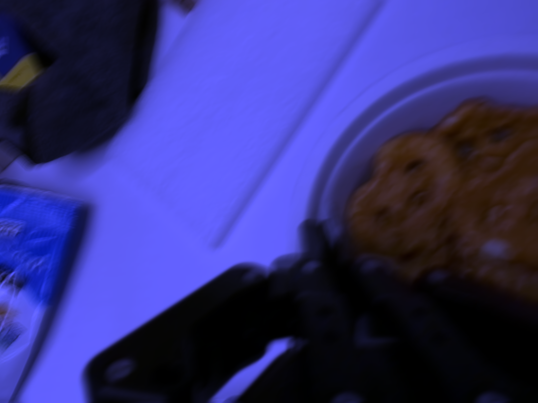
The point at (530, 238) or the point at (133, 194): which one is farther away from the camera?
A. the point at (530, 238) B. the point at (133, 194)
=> B
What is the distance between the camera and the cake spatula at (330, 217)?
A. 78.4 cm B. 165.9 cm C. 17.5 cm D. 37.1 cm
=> C
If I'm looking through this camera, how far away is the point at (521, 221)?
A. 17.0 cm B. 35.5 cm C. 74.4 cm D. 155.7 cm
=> A
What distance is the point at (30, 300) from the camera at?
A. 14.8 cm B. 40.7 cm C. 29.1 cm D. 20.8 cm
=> C
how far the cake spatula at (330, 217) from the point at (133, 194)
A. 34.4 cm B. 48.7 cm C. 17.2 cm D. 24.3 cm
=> C
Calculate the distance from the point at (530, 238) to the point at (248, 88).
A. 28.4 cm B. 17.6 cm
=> B
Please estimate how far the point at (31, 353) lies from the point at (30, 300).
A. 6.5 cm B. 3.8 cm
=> B
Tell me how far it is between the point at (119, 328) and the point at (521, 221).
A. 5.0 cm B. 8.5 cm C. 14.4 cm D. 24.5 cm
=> D
